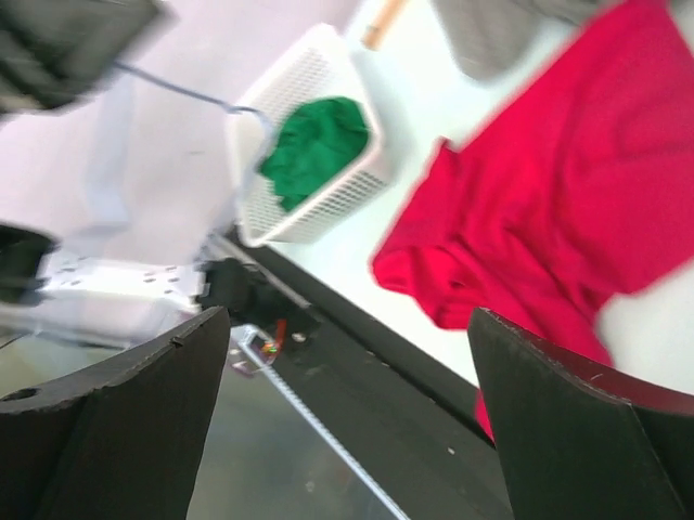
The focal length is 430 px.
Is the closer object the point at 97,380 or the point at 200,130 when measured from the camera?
the point at 97,380

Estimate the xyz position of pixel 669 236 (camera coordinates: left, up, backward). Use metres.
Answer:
(-0.289, 0.024, -0.381)

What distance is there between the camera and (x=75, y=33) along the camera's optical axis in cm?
25.7

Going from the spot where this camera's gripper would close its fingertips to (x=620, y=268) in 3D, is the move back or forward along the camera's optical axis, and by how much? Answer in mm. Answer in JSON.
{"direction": "forward", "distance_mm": 253}

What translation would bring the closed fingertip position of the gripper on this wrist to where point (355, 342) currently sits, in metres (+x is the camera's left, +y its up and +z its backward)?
(-0.005, -0.093, -0.435)

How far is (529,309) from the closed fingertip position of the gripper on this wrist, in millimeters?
315

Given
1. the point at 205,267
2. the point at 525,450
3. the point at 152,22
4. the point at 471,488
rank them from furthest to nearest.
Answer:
the point at 205,267, the point at 471,488, the point at 152,22, the point at 525,450

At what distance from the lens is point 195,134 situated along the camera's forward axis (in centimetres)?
82.5

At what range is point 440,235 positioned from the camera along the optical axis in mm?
530

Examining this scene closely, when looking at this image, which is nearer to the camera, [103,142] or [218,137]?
[103,142]

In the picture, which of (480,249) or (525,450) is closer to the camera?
(525,450)

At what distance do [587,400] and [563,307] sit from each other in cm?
36.1

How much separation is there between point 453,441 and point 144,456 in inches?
16.90

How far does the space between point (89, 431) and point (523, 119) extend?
55.8 centimetres

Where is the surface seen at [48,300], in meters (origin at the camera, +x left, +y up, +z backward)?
(0.392, -0.049, -0.541)

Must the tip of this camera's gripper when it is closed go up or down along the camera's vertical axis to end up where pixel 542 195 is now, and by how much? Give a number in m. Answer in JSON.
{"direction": "up", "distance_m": 0.091}

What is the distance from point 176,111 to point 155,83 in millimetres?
56

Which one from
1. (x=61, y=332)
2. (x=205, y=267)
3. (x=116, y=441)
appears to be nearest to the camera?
(x=116, y=441)

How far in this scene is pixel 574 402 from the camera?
79 mm

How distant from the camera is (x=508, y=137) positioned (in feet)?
1.756

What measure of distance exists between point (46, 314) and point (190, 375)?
2.743 ft

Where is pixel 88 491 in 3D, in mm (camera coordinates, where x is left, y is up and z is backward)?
(45, -39, -72)

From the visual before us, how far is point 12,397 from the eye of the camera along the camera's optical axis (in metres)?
0.072

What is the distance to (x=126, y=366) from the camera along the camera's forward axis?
0.295 ft

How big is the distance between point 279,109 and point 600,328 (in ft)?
2.203

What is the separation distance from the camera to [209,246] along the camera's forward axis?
2.967ft

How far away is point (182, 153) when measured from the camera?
0.825 meters
